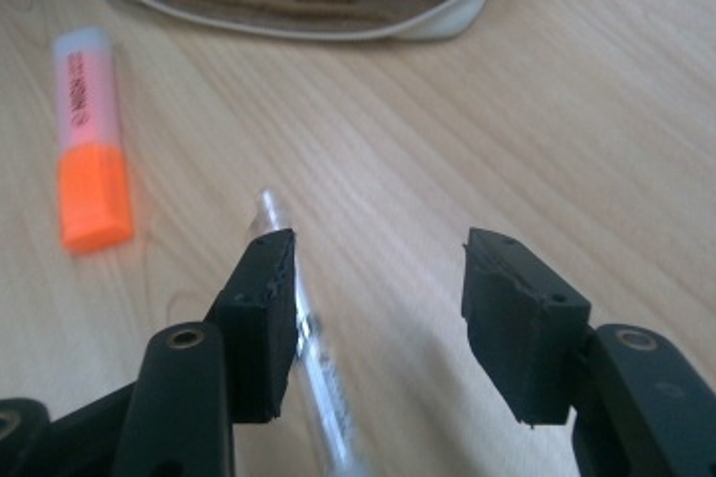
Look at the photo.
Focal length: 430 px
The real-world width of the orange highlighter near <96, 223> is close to 2 centimeters.
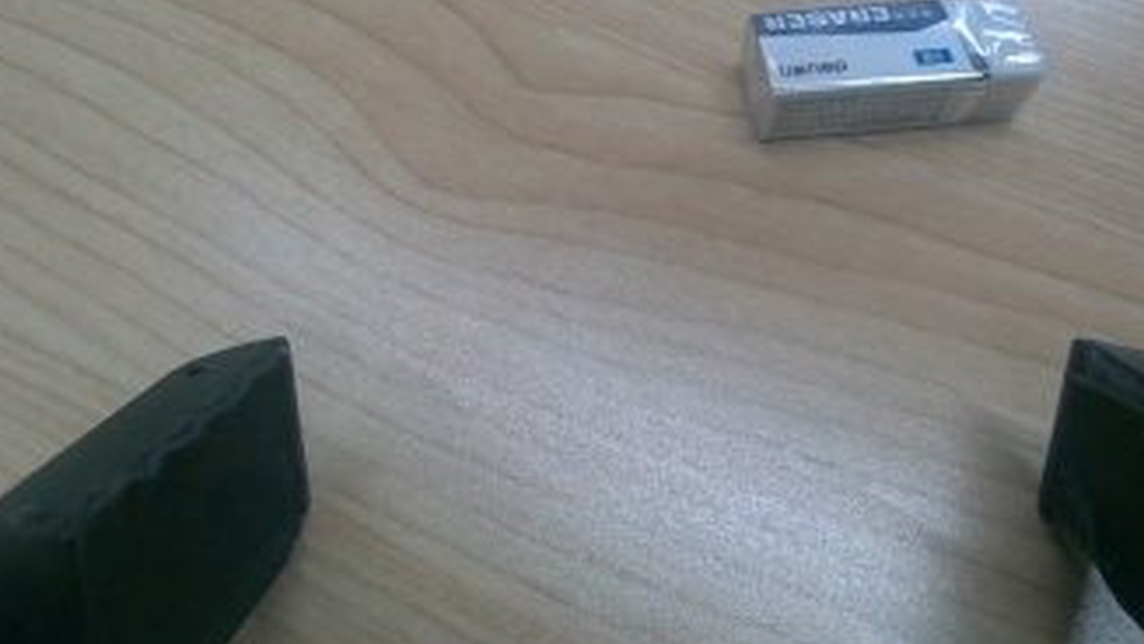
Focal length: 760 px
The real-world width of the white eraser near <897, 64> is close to 2 centimeters.
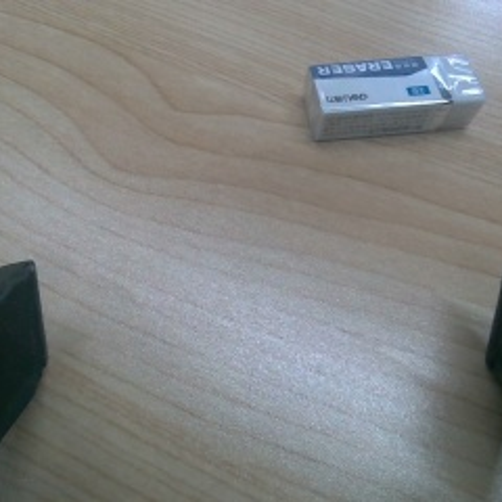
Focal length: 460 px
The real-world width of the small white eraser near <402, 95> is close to 2 centimeters.
